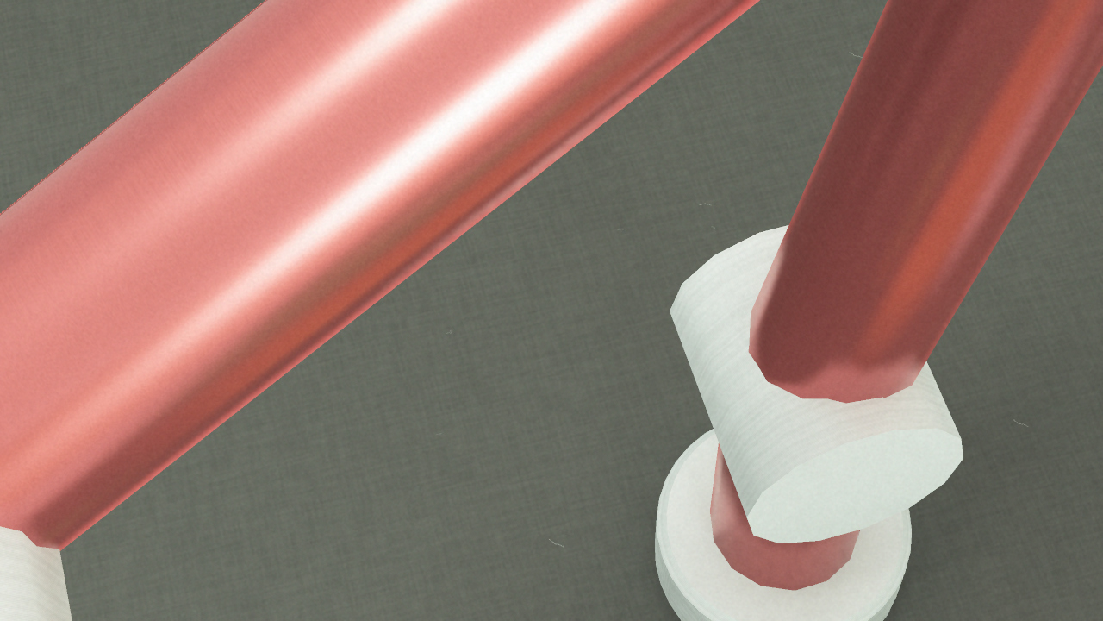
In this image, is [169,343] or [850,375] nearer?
[169,343]

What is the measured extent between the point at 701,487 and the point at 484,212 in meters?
0.439

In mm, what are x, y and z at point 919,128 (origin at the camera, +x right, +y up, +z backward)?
(103, 51, -549)

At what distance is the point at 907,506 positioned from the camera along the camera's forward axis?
716 mm

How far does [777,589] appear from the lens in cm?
79.5

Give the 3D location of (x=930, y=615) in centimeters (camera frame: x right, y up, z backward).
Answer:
(15.9, -12.8, -82.6)

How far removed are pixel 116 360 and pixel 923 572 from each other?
530mm

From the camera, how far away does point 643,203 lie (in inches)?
36.75

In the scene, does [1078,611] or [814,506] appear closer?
[814,506]

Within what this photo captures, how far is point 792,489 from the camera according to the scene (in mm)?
672

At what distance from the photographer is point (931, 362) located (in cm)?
88.7

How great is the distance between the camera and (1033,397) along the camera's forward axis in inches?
34.54

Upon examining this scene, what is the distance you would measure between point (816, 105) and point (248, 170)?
624mm

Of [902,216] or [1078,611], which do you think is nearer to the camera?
[902,216]

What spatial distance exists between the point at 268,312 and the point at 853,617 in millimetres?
463

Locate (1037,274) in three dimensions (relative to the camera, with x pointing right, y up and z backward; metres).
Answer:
(0.225, 0.017, -0.910)

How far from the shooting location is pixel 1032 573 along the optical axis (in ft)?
2.738

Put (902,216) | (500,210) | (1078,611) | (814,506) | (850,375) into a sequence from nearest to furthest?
(902,216)
(850,375)
(814,506)
(1078,611)
(500,210)

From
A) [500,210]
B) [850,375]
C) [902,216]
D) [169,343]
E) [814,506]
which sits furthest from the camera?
[500,210]

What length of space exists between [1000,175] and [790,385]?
132mm

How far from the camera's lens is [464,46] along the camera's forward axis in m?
0.367

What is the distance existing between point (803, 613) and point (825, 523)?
0.310 ft

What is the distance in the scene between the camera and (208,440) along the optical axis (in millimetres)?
873
